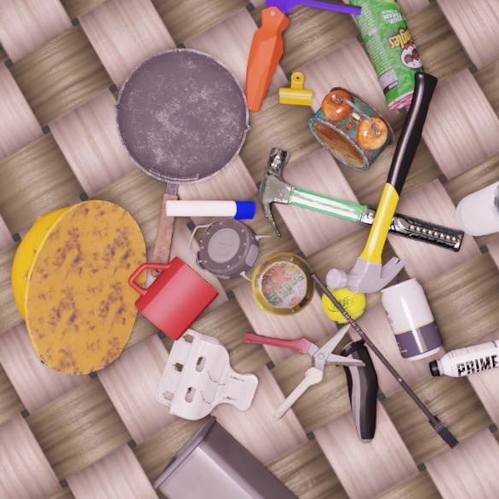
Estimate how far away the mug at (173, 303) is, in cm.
117.2
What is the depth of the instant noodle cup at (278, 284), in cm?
116.1
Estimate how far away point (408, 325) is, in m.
1.142
